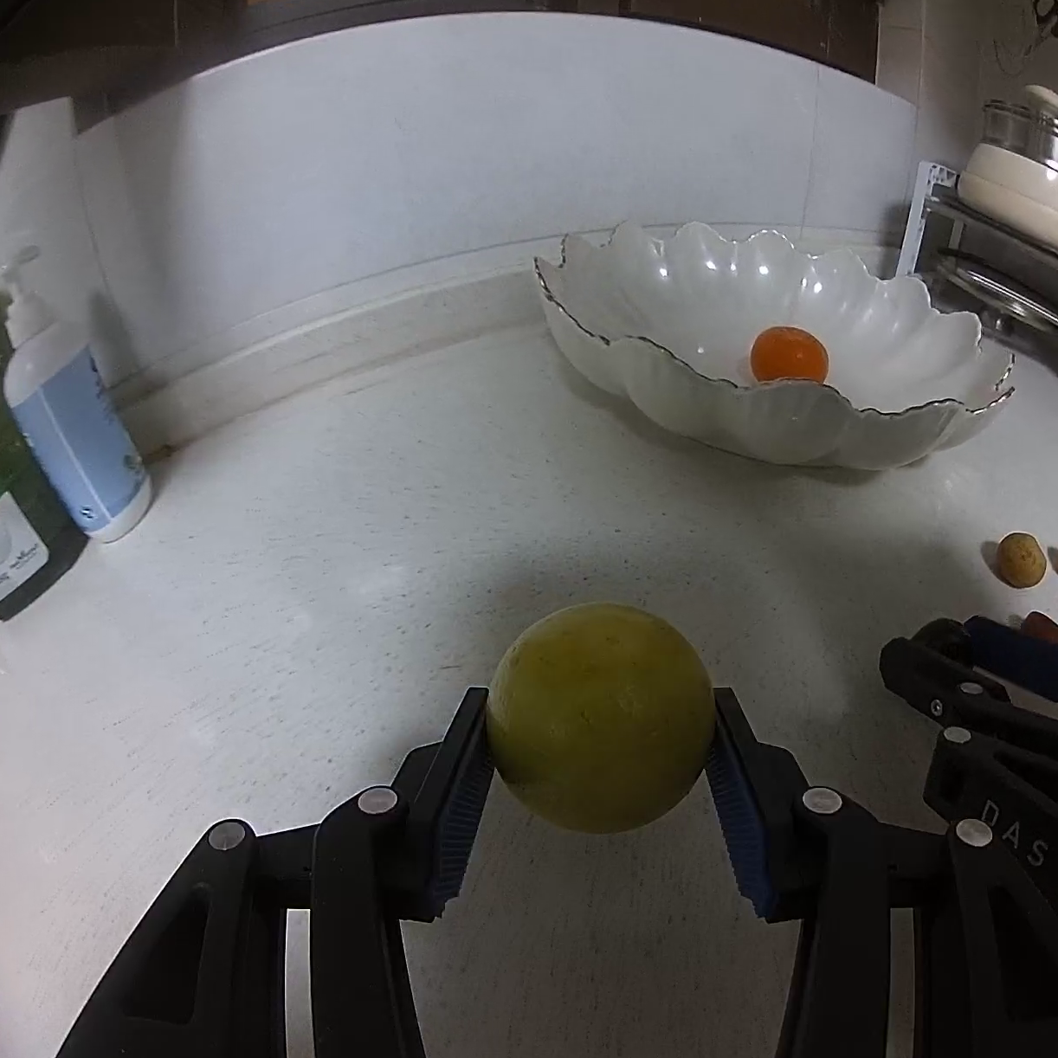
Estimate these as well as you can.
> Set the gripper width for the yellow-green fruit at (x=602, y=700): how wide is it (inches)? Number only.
1.6
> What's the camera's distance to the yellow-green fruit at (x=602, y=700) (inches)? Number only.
3.4
